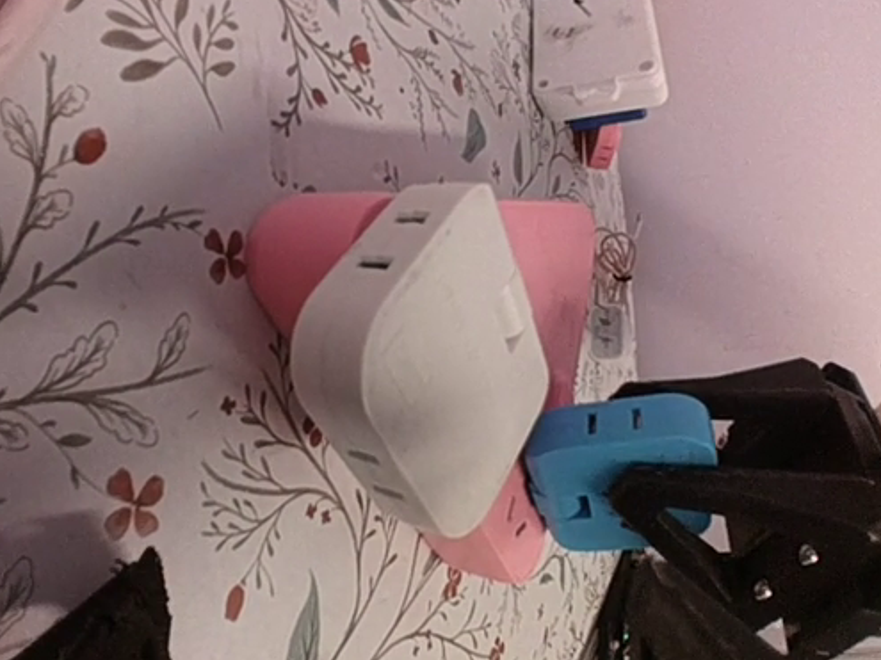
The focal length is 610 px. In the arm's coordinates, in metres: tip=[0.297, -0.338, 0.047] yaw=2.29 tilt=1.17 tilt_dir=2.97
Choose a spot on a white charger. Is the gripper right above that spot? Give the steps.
White charger: pixel (420, 372)
Going straight down, the gripper lands at: (217, 561)
Gap right in the picture ≈ 0.004 m
Gap up in the picture ≈ 0.040 m
Picture right, in the arm's axes = (cos(yaw), sin(yaw)) = (cos(2.29), sin(2.29)) = (-0.659, 0.752)
Picture up, in the arm's axes = (-sin(yaw), cos(yaw)) = (-0.752, -0.659)
Move = gap right × picture right + gap up × picture up = 0.004 × (-0.659, 0.752) + 0.040 × (-0.752, -0.659) = (-0.033, -0.023) m
Goal = tip + move = (0.297, -0.338) + (-0.033, -0.023) = (0.264, -0.361) m
Distance to move = √((-0.033)² + (-0.023)²) = 0.040 m
Lined up (within 0.02 m)? 0.040 ≥ 0.02, so no
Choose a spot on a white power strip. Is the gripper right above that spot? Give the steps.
White power strip: pixel (598, 61)
Going straight down, the gripper lands at: (217, 561)
Gap right in the picture ≈ 0.225 m
Gap up in the picture ≈ 0.223 m
Picture right, in the arm's axes = (cos(yaw), sin(yaw)) = (cos(2.29), sin(2.29)) = (-0.659, 0.752)
Picture up, in the arm's axes = (-sin(yaw), cos(yaw)) = (-0.752, -0.659)
Move = gap right × picture right + gap up × picture up = 0.225 × (-0.659, 0.752) + 0.223 × (-0.752, -0.659) = (-0.316, 0.022) m
Goal = tip + move = (0.297, -0.338) + (-0.316, 0.022) = (-0.019, -0.316) m
Distance to move = √((-0.316)² + 0.022²) = 0.317 m
Lined up (within 0.02 m)? 0.317 ≥ 0.02, so no
